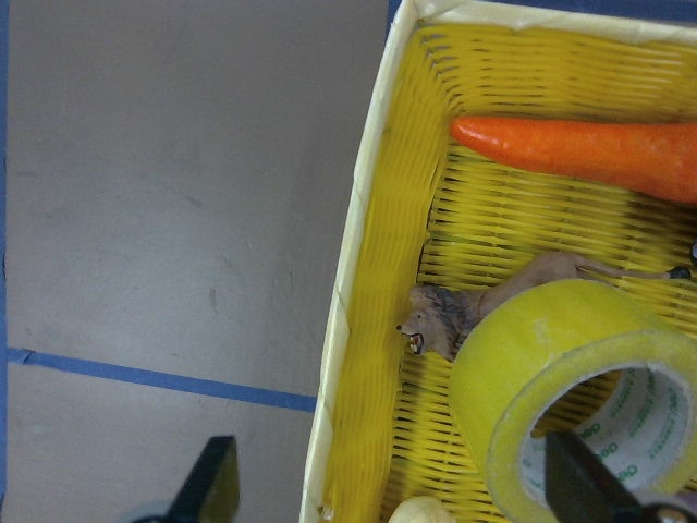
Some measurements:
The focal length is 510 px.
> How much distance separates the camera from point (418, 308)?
Looks like 251 millimetres.
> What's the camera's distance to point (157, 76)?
291 millimetres.
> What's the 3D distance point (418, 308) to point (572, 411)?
Around 105 millimetres.
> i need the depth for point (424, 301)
Depth: 250 millimetres.
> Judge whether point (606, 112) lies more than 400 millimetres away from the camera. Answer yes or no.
No.
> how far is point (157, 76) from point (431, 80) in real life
That's roughly 160 millimetres.
